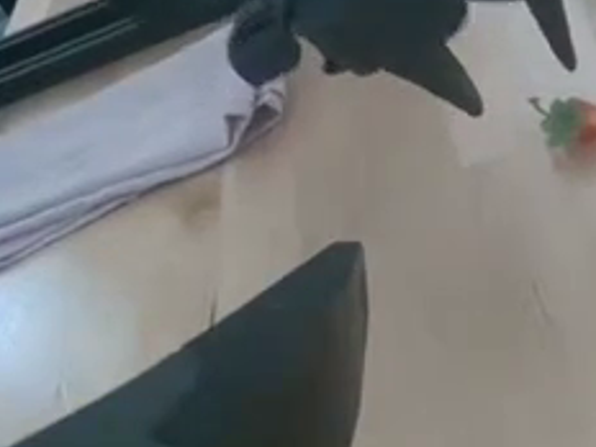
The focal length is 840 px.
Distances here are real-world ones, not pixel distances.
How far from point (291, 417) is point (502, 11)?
465 mm

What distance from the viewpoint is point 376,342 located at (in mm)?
389

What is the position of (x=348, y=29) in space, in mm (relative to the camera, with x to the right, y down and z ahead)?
(20, -77, 330)

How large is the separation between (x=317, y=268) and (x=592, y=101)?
0.359 metres

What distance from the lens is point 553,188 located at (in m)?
0.394

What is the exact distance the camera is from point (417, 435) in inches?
13.76

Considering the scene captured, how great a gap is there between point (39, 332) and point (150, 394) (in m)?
0.455

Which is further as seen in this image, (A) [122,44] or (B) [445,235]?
(A) [122,44]

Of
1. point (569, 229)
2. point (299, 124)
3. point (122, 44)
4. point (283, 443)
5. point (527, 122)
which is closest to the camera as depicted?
point (283, 443)

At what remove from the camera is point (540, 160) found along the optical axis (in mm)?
409

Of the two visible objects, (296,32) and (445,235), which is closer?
(296,32)

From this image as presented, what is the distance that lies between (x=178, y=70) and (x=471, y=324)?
0.313 m

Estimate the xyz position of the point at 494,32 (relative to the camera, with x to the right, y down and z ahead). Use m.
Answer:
(0.118, -0.115, 0.488)

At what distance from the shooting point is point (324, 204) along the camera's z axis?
464mm

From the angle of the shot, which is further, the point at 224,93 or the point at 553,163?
the point at 224,93

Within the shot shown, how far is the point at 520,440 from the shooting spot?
325 mm

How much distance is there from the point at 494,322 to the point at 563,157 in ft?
0.317

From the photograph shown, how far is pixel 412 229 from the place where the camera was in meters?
0.421

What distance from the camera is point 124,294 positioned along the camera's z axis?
0.493 metres

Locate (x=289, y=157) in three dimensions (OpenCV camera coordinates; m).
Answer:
(-0.003, -0.039, 0.503)

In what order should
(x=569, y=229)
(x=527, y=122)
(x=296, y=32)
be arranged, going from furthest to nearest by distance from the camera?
1. (x=527, y=122)
2. (x=569, y=229)
3. (x=296, y=32)

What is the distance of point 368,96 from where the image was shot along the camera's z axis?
506 millimetres

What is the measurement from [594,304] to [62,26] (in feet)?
1.678
